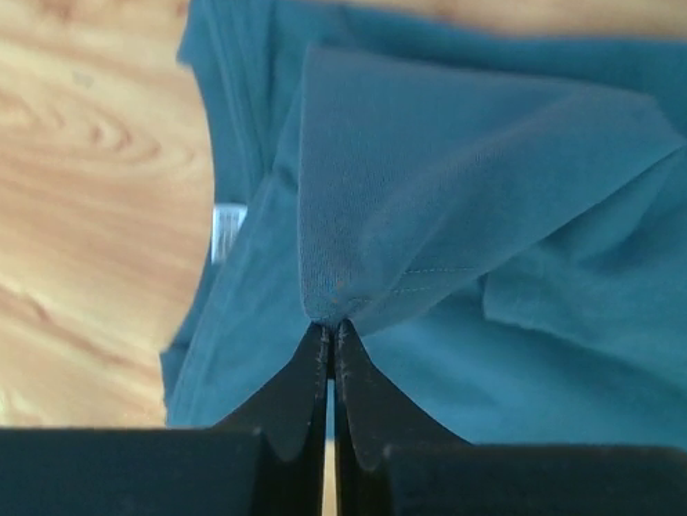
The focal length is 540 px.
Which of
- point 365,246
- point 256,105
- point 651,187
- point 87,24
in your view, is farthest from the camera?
point 87,24

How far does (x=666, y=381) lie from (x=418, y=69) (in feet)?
0.47

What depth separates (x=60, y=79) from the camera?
0.876 feet

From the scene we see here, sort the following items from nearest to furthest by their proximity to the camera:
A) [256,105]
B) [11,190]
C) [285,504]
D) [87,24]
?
[285,504], [256,105], [87,24], [11,190]

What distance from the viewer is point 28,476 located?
0.102 feet

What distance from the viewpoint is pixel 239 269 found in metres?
0.24

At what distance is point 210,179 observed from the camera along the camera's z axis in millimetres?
255

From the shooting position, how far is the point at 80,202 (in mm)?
282

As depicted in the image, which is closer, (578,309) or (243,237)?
(578,309)

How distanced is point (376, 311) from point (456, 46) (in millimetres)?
112

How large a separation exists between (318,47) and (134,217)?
133 mm

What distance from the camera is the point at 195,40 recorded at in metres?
0.22

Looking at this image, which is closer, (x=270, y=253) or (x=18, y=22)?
(x=270, y=253)

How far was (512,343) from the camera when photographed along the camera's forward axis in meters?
0.21

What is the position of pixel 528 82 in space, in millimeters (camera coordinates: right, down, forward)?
(62, -59, 182)

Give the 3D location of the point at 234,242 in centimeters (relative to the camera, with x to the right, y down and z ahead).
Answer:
(-4.8, -0.7, 23.7)

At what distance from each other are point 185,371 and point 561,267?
16.9cm

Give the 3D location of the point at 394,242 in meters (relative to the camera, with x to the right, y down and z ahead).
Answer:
(0.014, -0.004, 0.150)

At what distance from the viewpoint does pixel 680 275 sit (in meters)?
0.18

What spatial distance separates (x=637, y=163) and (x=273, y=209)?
5.35 inches

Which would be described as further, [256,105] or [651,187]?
[256,105]

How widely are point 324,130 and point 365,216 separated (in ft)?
0.13

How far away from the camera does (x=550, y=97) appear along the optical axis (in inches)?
6.98
